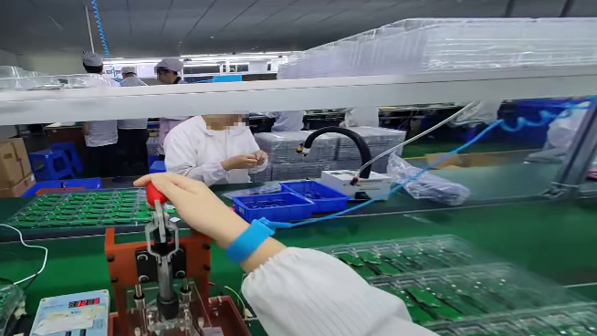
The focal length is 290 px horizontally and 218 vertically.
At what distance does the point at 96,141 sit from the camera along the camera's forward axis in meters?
2.72

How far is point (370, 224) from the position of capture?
127.0 cm

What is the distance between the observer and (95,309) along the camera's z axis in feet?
1.32

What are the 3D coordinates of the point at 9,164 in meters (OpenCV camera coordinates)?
(-2.067, -0.025, 1.521)

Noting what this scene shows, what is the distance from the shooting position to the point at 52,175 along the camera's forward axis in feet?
7.43

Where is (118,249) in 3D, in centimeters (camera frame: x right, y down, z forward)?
(-18.7, 12.4, 27.6)

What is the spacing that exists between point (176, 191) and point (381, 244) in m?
0.55

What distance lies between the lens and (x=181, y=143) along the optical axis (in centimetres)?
108.4

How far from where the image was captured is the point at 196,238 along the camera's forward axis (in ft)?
1.08

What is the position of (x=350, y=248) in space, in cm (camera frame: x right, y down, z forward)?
(9.4, 21.8, 69.6)

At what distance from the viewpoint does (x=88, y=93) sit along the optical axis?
278 mm

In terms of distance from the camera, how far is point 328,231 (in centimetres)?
127.8

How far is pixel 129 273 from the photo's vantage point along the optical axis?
289 millimetres
